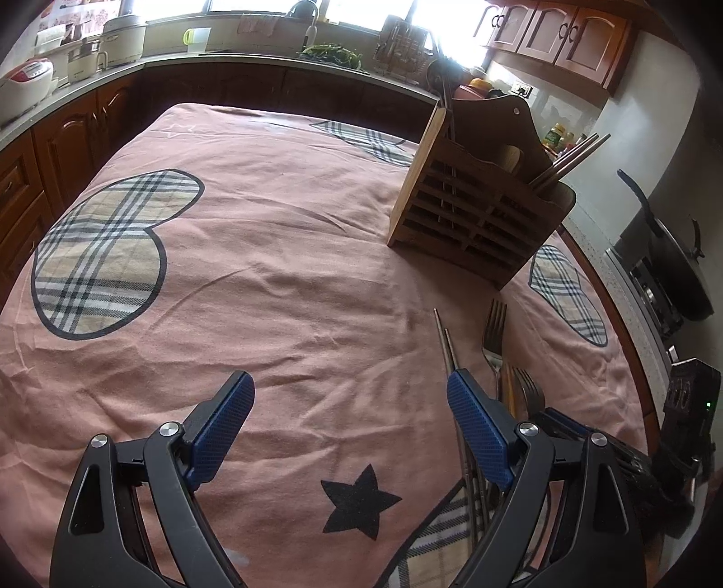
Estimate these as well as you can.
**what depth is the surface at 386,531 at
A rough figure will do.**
Around 111 millimeters.

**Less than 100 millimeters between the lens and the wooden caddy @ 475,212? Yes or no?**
No.

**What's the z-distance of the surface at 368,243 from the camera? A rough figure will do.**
Around 254 millimeters.

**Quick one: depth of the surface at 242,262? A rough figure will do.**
Around 193 millimeters.

